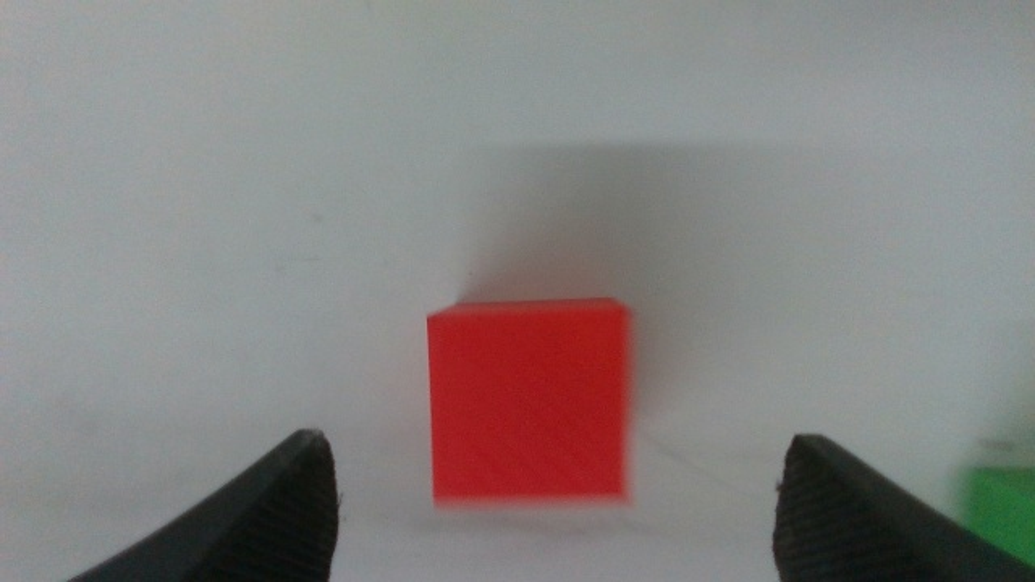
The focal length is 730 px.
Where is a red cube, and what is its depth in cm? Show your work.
Position in the image: (529, 356)
Endpoints: (431, 401), (628, 399)
Size in the image = √((628 - 431)² + (401 - 399)²) = 197 px
Physical size ≈ 4.9 cm
Distance = focal length · physical size / size in the image = 730 · 4.9 / 197 = 18.2 cm
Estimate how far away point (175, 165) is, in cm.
24.8
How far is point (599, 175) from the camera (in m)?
0.243
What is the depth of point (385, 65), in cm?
24.3
